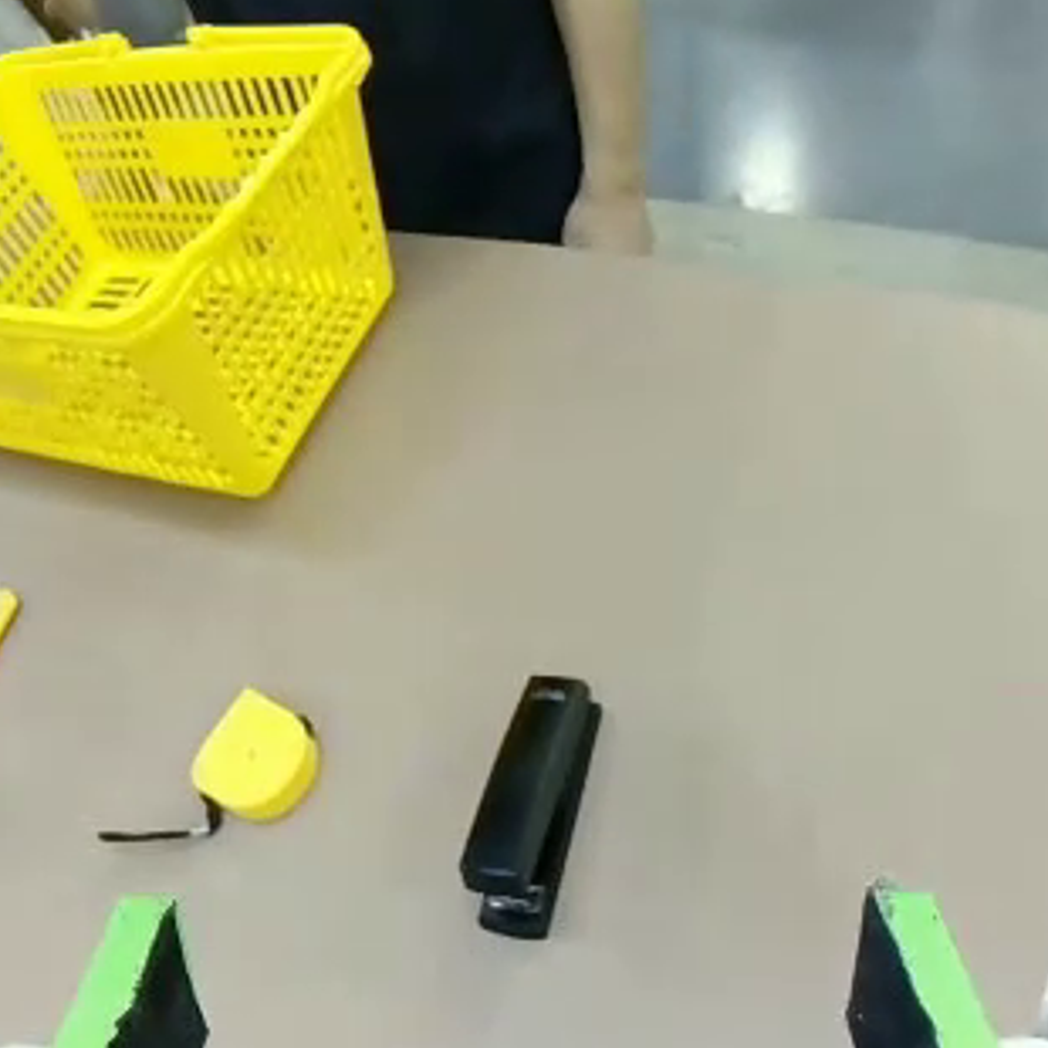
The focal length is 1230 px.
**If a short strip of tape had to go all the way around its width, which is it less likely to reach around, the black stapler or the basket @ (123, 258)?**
The basket

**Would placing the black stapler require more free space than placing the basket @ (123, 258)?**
No

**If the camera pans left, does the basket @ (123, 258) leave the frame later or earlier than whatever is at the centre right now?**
Later

